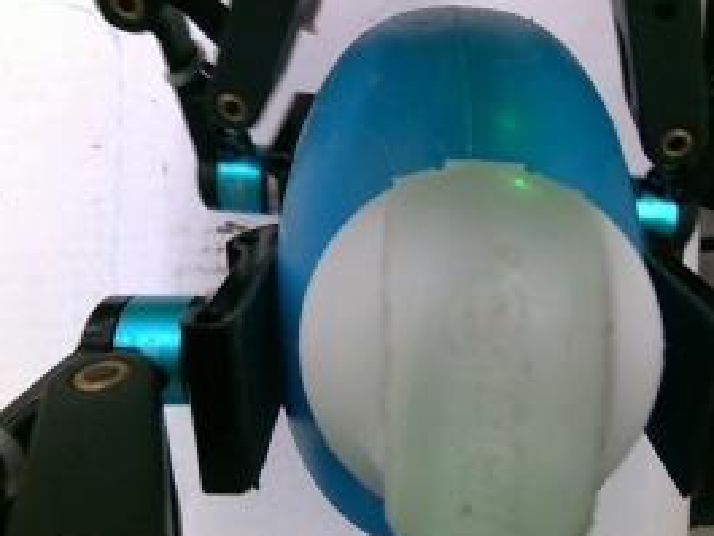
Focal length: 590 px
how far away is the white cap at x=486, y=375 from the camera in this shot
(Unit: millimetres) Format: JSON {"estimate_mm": 54}
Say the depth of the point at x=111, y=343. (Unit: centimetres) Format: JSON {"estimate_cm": 8.2}
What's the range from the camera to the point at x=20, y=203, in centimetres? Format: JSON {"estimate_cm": 32.1}
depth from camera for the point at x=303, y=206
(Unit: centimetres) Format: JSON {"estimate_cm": 8.7}
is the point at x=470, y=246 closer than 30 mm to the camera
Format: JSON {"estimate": false}
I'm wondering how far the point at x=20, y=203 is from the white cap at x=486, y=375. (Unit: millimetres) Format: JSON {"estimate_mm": 331}
